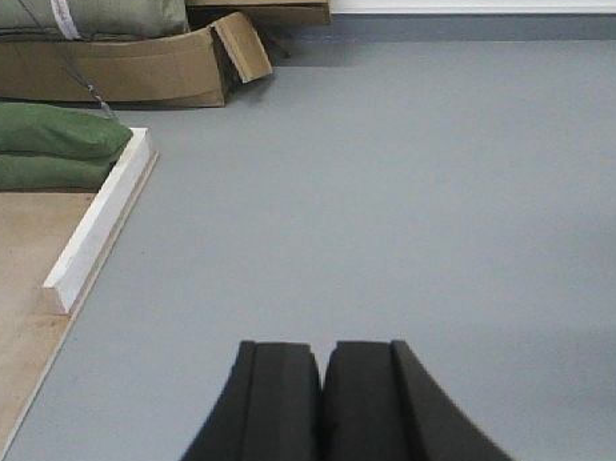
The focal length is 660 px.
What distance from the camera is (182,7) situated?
2030mm

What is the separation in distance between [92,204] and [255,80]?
0.948 m

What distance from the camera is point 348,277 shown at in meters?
1.487

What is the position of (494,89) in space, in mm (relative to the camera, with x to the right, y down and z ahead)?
(630, -477, 2215)

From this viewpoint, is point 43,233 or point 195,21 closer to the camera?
point 43,233

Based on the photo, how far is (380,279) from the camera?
1.479m

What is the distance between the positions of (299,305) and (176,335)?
10.33 inches

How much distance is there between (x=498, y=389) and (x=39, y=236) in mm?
1118

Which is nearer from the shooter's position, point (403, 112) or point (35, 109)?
point (35, 109)

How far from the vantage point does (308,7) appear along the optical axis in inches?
86.95

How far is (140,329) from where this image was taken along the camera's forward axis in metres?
1.386

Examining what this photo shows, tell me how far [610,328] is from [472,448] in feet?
4.526

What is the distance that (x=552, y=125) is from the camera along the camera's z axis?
6.578 ft

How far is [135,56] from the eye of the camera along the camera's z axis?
202.9cm

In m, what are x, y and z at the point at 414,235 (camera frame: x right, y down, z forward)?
(0.259, 0.011, 1.604)

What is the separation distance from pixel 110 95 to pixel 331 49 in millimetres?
870

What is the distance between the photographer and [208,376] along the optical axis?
1.280m

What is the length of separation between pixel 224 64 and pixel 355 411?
7.027 ft

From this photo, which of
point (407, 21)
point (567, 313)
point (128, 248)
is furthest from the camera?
point (407, 21)

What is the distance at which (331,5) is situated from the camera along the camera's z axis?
252.8 centimetres

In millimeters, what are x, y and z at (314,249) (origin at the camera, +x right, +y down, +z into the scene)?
(14, 46, 1573)

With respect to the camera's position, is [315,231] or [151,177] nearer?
[315,231]

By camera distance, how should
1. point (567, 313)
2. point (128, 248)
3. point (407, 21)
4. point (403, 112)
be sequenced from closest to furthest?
point (567, 313), point (128, 248), point (403, 112), point (407, 21)
